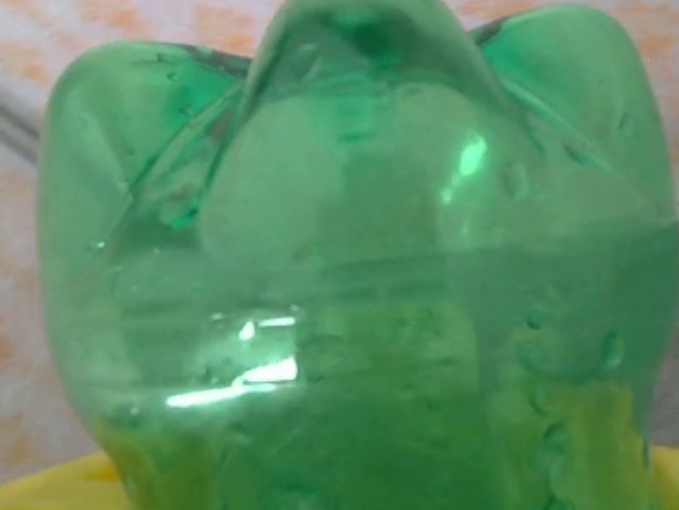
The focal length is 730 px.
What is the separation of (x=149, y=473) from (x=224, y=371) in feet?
0.044

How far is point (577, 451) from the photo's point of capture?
0.068 metres

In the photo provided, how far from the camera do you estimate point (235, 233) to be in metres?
0.070

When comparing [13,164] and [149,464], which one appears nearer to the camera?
[149,464]

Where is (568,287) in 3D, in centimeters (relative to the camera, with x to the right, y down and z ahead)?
(2.3, 0.3, 7.0)

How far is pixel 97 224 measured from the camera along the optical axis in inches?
2.98

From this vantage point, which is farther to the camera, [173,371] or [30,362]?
[30,362]

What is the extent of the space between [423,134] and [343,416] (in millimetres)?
27

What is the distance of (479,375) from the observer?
0.066 metres

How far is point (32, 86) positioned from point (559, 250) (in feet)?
2.371

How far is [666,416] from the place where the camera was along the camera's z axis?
0.467m

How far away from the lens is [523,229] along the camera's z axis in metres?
0.070

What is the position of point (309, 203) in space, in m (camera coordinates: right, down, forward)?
(-0.003, -0.005, 0.069)

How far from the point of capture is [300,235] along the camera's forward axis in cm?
6.8

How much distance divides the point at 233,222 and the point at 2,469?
0.735 metres

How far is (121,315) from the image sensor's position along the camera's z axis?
0.235ft

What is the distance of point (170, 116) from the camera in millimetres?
78

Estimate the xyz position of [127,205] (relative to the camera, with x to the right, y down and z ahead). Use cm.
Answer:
(-2.1, -0.5, 7.5)

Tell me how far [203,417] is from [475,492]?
25mm
